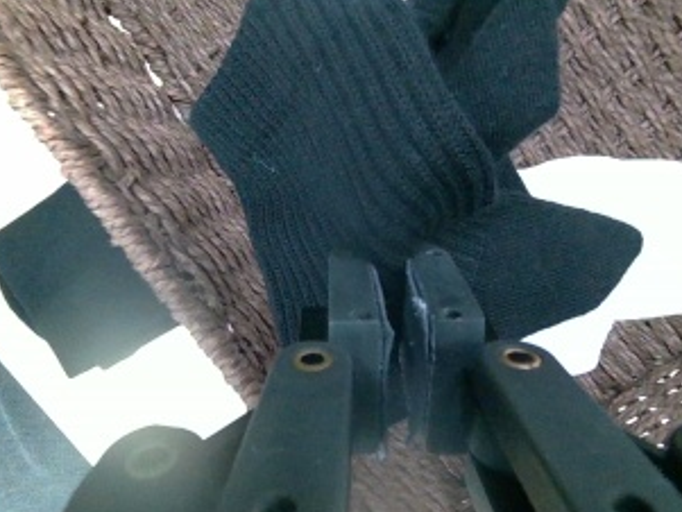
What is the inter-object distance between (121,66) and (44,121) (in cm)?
8.2

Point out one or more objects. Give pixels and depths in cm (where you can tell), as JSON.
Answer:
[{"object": "black sock", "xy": [372, 139]}, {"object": "brown wicker basket", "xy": [66, 105], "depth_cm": 14.8}]

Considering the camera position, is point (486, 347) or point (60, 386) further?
point (60, 386)

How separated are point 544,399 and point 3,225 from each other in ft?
0.996

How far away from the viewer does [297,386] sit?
2.61 inches

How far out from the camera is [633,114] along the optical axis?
22.9 centimetres

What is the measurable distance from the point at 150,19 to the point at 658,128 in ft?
0.807

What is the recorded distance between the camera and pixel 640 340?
252mm

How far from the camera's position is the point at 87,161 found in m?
0.141

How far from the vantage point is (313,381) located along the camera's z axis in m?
0.067

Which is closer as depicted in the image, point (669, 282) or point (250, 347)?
point (250, 347)

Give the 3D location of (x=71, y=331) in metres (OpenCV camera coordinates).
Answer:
(-0.154, 0.043, 0.281)

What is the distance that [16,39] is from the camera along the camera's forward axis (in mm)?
144

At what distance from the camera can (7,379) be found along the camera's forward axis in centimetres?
40.5

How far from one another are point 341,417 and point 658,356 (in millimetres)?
255

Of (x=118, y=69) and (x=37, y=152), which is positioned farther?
(x=37, y=152)

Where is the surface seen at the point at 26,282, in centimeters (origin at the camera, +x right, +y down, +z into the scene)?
(-17.7, 1.5, 27.6)

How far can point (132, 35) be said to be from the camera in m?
0.234
